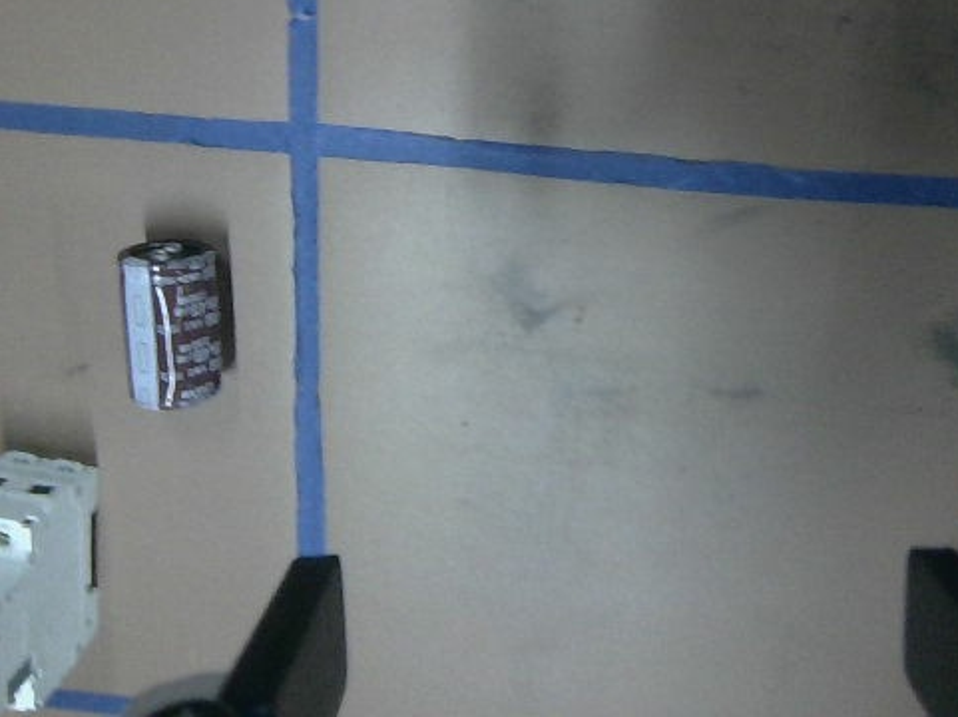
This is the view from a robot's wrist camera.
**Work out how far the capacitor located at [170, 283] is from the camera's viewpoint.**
Roughly 29.4cm from the viewpoint.

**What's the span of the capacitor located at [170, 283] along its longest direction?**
I'd say 5.5cm.

